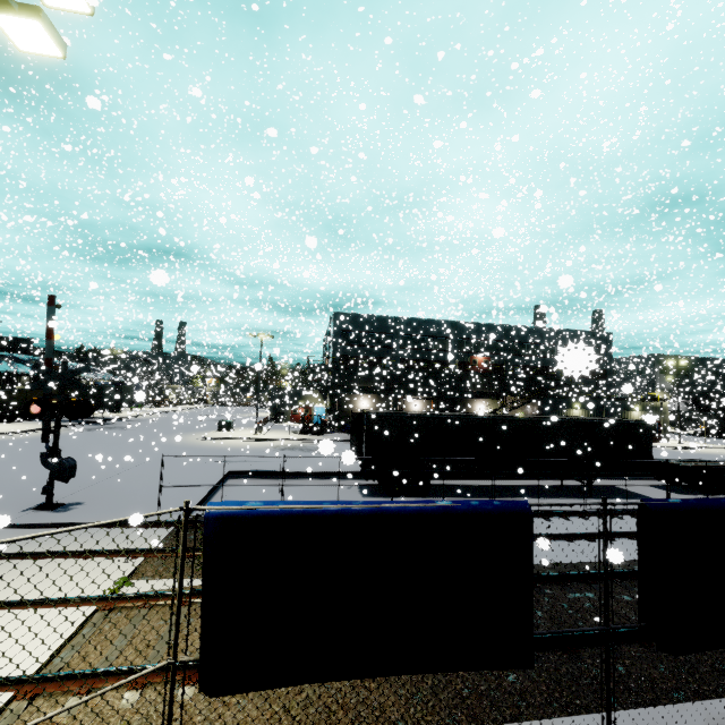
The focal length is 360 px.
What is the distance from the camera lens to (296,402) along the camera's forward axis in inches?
2098

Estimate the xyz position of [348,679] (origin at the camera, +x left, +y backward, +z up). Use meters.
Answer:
(0.16, -4.09, -3.57)

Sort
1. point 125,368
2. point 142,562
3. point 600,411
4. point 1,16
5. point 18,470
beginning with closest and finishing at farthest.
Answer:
point 1,16 < point 142,562 < point 18,470 < point 600,411 < point 125,368

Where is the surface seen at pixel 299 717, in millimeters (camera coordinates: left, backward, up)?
(857, -4941, -4841)

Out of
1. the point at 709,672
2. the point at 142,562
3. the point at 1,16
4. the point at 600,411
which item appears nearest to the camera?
the point at 1,16

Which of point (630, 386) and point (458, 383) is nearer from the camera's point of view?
point (630, 386)

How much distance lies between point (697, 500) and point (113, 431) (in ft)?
143

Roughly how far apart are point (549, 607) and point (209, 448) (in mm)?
26192

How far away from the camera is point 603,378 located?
173ft

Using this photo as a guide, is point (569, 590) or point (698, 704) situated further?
point (569, 590)

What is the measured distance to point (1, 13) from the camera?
17.3 feet

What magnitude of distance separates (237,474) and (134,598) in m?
12.6

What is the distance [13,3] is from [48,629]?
32.7 ft

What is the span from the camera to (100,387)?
136 feet

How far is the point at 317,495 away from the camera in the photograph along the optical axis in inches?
673

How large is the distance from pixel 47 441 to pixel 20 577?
6.22 meters

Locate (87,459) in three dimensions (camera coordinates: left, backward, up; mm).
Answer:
(16897, -22297, -5957)

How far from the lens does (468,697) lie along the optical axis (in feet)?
17.6

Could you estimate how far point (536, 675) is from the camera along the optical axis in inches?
228

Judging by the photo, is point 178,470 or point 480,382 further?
point 480,382

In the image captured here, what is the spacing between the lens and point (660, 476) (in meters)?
22.0

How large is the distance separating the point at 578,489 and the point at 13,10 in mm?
25863

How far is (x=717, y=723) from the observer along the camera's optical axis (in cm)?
495
